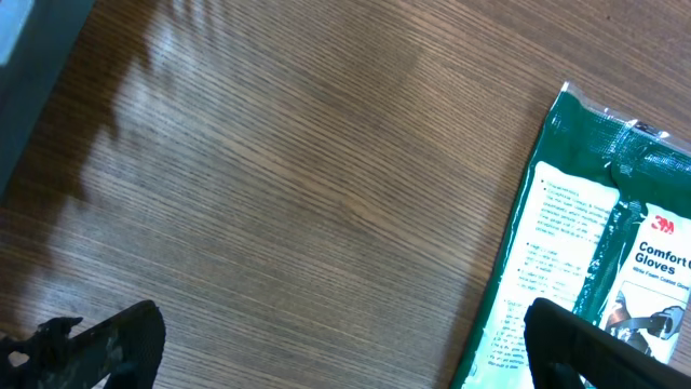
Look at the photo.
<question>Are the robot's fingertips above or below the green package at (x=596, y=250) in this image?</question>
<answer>below</answer>
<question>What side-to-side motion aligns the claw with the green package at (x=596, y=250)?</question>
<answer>right: 14.6 cm</answer>
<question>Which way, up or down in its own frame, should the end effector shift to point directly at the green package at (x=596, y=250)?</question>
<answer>down</answer>
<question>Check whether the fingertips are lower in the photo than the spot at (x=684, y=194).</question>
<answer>yes</answer>
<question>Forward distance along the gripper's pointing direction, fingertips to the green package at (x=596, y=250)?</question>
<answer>approx. 9.7 cm</answer>
